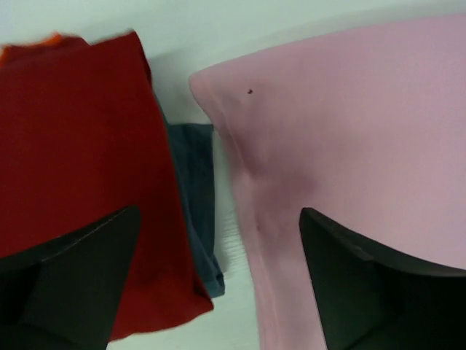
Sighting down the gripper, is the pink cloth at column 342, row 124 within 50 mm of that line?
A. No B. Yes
A.
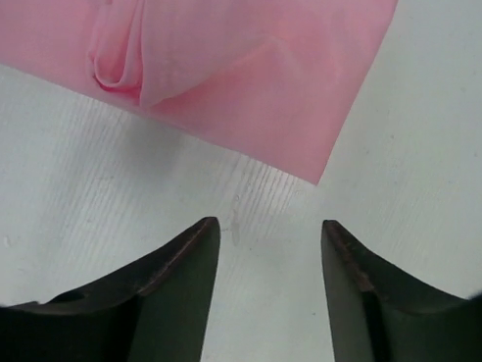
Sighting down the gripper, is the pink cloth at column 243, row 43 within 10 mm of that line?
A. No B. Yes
A.
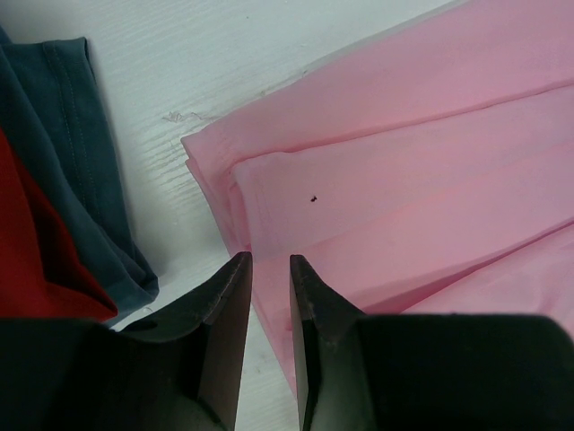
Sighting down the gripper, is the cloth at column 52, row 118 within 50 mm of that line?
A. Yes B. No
B.
